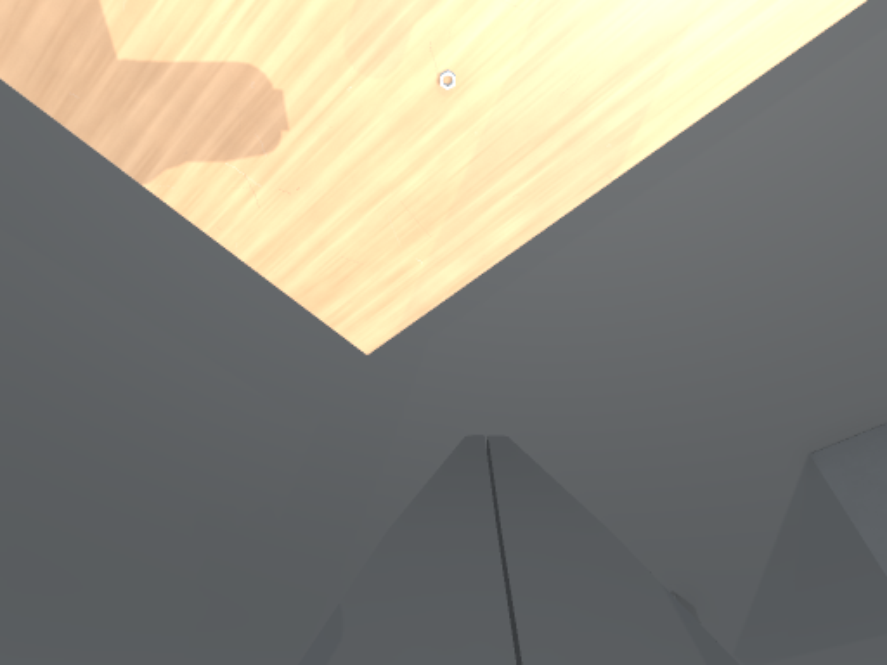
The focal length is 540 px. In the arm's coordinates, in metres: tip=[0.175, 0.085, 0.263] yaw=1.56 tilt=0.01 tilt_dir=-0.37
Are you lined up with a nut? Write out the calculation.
Nut: pixel (447, 73)
Going straight down, the gripper lands at: (457, 63)
Offset right in the picture ≈ -0.006 m
Offset up in the picture ≈ -0.004 m
Picture right, in the arm's axes = (cos(yaw), sin(yaw)) = (cos(1.56), sin(1.56)) = (0.011, 1.000)
Picture up, in the arm's axes = (-sin(yaw), cos(yaw)) = (-1.000, 0.011)
Move = offset right × picture right + offset up × picture up = -0.006 × (0.011, 1.000) + (-0.004) × (-1.000, 0.011) = (0.004, -0.006) m
Goal = tip + move = (0.175, 0.085) + (0.004, -0.006) = (0.179, 0.079) m
Distance to move = √(0.004² + (-0.006)²) = 0.007 m
Lined up (within 0.02 m)? 0.007 < 0.02, so yes
